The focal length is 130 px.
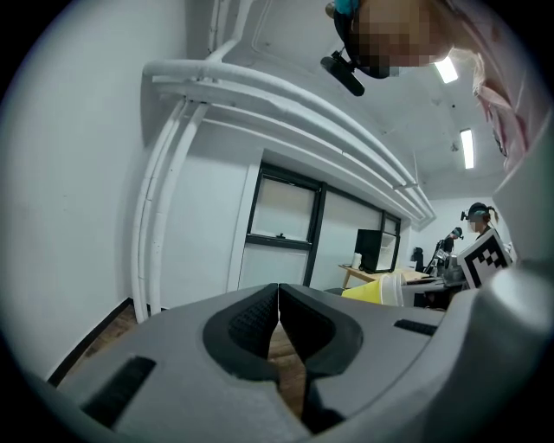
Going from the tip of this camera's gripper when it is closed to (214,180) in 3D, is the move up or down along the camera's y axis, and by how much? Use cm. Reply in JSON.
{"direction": "up", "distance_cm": 39.3}

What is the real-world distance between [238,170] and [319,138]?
833mm

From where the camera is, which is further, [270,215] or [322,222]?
[322,222]

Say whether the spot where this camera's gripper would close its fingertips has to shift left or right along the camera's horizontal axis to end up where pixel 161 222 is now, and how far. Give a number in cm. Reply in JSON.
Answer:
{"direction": "left", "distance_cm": 77.9}

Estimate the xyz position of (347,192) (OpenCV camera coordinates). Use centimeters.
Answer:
(109.4, -42.3, 183.1)

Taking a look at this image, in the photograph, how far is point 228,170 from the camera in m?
1.069

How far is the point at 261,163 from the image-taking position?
56.74 inches

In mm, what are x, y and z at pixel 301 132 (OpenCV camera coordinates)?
(258, -873, 1152)

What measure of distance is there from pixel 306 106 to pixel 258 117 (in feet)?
1.544

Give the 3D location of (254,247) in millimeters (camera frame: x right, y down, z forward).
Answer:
(-244, 313, 1444)

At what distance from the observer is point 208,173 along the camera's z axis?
3.321ft

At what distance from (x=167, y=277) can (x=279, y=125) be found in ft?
5.655

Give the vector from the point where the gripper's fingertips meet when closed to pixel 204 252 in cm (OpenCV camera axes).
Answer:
(-60.5, 21.7, 89.7)

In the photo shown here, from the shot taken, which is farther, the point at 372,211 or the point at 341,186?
the point at 372,211

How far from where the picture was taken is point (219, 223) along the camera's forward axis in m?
1.049

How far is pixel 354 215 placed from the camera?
1.947 metres

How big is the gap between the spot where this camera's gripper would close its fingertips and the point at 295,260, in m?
1.586

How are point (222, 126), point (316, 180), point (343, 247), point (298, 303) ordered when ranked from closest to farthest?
point (298, 303)
point (222, 126)
point (316, 180)
point (343, 247)

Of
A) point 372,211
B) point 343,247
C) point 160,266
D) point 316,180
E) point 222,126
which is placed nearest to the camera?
point 160,266

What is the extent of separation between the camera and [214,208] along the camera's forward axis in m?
1.034

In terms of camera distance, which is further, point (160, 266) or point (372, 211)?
point (372, 211)

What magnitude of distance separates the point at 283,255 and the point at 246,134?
1.385 meters

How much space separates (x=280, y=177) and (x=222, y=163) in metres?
0.697

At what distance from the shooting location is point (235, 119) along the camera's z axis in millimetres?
1070

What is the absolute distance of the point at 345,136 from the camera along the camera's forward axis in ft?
3.449

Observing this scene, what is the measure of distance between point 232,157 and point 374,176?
1.855 m

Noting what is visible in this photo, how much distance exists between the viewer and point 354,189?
1.677m
